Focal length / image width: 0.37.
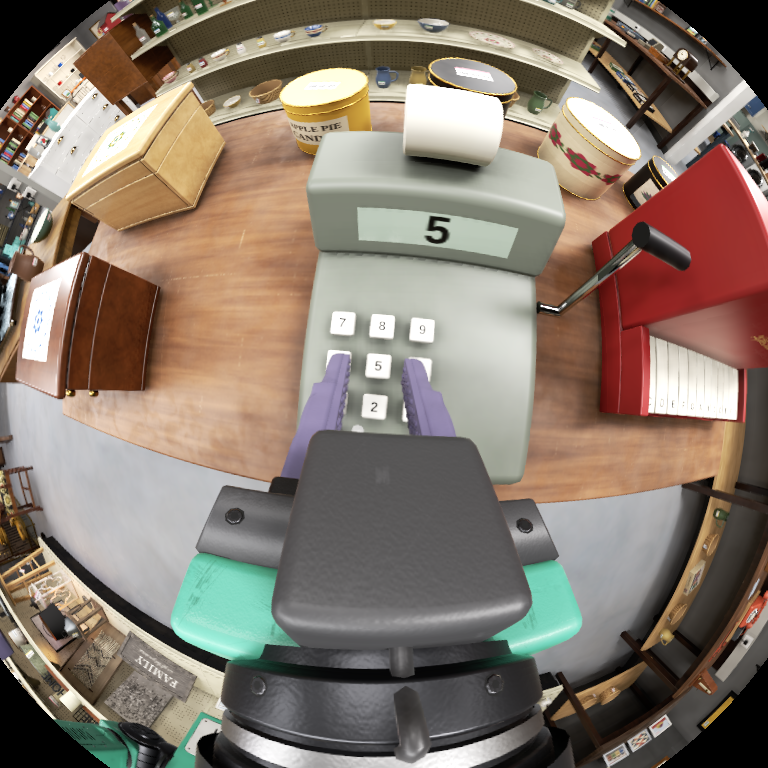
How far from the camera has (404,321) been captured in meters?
0.217

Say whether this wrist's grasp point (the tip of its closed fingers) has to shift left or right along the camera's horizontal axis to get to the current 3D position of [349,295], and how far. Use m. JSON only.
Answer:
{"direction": "left", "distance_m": 0.023}

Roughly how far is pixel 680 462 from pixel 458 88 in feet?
1.923

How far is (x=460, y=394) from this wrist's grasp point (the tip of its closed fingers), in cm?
8.1

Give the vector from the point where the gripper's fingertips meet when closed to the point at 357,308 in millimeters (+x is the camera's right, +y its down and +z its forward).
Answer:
(-16, -50, 50)

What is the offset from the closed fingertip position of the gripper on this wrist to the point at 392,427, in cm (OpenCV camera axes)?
(1.1, 4.2, 4.7)

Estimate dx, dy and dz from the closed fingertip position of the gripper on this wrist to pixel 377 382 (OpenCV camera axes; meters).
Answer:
(0.000, 0.008, 0.048)

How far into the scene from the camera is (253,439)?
278 mm

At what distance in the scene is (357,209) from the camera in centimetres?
17.9

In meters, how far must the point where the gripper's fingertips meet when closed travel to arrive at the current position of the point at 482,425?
0.103

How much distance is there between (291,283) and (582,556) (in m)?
1.773

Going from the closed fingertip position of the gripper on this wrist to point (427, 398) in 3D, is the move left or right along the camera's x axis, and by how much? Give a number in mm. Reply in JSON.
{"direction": "right", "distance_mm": 24}

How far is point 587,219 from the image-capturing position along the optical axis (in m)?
0.276

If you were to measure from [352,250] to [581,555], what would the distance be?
5.727ft

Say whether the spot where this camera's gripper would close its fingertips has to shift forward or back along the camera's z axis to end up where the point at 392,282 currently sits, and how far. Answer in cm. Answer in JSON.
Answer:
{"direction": "forward", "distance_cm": 5.0}

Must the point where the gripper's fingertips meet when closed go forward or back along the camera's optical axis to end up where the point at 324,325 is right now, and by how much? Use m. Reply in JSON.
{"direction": "forward", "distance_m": 0.051}

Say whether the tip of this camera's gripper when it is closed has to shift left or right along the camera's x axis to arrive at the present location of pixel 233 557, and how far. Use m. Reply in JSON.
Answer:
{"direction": "left", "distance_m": 0.025}

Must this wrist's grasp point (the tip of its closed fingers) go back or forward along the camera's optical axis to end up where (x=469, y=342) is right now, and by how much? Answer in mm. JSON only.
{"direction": "forward", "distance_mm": 47}

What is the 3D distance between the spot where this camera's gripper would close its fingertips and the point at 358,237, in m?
0.112

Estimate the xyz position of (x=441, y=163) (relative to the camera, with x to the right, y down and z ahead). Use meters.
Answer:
(0.042, -0.160, 0.160)
